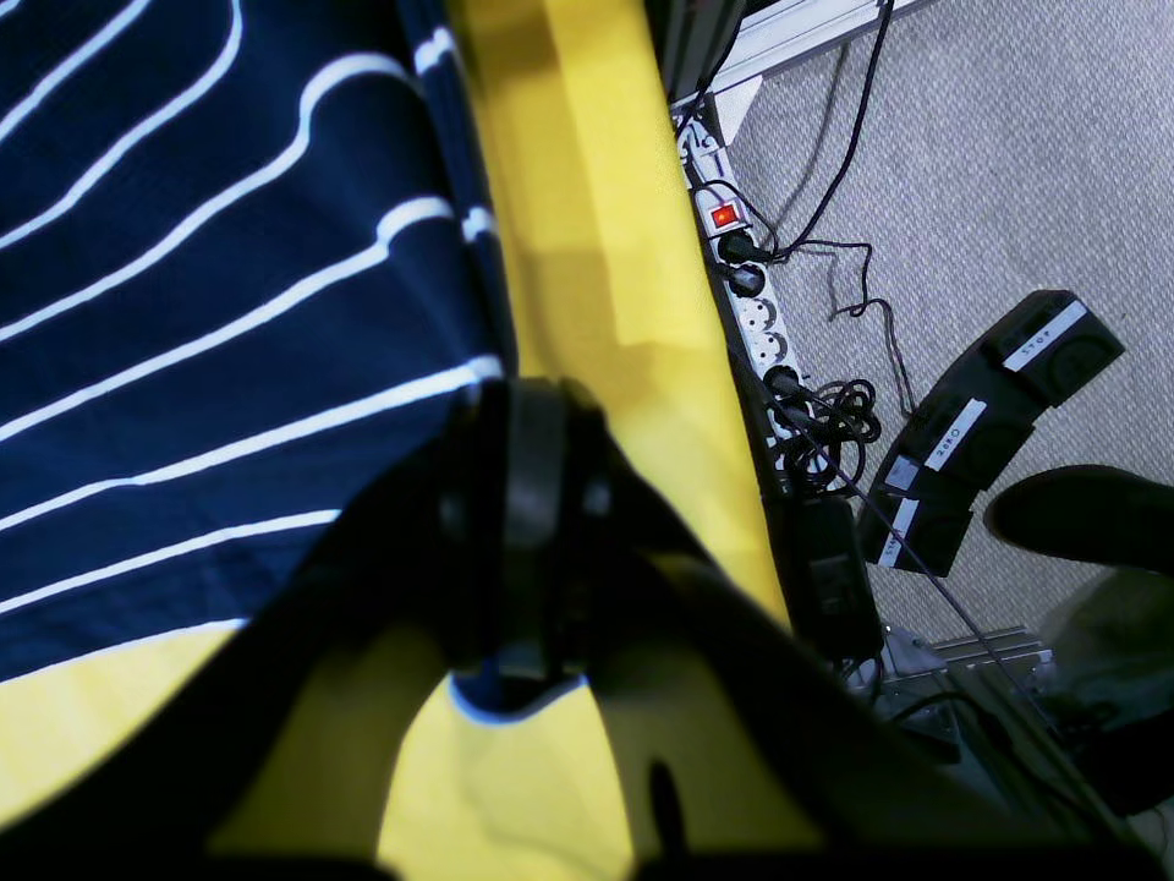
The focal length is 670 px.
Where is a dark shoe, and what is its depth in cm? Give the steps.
Pixel: (1082, 512)
Opposite edges: (1124, 565), (1142, 479)
Size in pixels = sqrt((1142 - 1124)^2 + (565 - 479)^2) = 88 px
Actual size ≈ 10.8 cm
Distance from the camera = focal length * actual size / size in pixels = 670 * 10.8 / 88 = 82.2 cm
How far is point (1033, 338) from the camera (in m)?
0.80
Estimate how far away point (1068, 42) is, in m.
0.75
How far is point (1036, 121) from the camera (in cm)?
78.0
